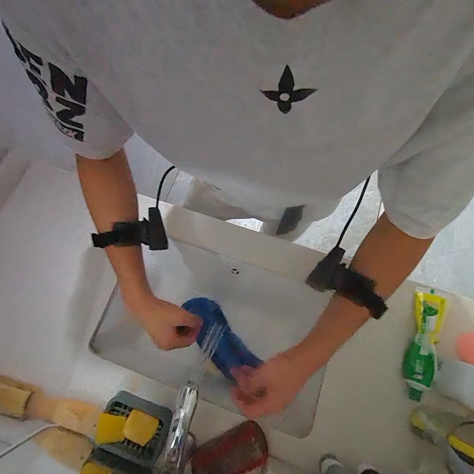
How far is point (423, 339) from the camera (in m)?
0.460
